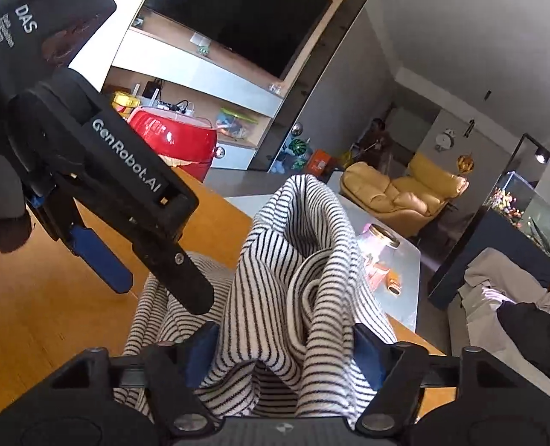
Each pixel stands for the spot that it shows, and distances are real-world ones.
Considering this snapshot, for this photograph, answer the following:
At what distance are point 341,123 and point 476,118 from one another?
2.595 meters

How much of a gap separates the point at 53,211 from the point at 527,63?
421.5cm

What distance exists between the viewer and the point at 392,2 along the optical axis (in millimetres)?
3118

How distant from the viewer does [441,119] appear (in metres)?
5.328

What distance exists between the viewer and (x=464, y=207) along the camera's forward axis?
189.91 inches

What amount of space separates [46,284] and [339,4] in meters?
3.136

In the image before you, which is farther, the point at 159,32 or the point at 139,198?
the point at 159,32

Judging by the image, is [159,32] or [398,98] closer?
[159,32]

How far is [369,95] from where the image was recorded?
495.2 cm

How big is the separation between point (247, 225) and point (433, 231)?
15.011 ft

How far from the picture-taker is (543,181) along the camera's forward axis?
110.07 inches

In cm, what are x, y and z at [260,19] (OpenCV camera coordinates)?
(-11.7, -151.0, 200.5)

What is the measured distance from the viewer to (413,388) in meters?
0.062

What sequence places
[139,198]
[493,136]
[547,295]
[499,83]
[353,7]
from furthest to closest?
[493,136], [499,83], [353,7], [547,295], [139,198]

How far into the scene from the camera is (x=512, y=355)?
2.795ft

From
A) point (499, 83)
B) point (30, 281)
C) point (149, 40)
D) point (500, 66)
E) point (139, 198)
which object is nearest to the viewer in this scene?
point (139, 198)

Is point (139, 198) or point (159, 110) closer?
point (139, 198)

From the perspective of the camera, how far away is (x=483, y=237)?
2.008m

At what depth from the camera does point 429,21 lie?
307.6 centimetres

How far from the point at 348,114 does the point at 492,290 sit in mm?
3900

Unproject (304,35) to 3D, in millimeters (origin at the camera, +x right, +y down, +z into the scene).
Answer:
(247, -1667, 2464)

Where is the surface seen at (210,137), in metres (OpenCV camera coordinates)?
(-0.165, -0.220, 0.788)

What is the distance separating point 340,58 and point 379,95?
210.1cm
